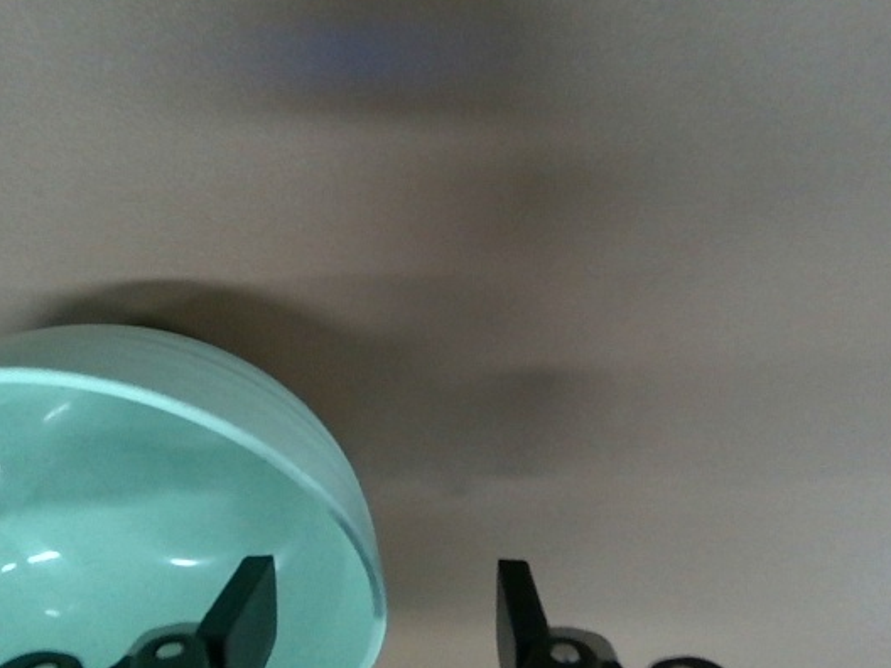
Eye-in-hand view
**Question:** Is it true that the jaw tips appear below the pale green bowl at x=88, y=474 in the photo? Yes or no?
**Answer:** Yes.

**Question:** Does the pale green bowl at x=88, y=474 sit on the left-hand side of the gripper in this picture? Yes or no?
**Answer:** Yes

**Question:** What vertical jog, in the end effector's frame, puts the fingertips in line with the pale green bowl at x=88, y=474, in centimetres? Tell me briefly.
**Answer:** Roughly 2.2 centimeters up.

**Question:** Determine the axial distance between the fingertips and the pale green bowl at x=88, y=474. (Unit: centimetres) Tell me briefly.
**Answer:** 2.9 centimeters more.

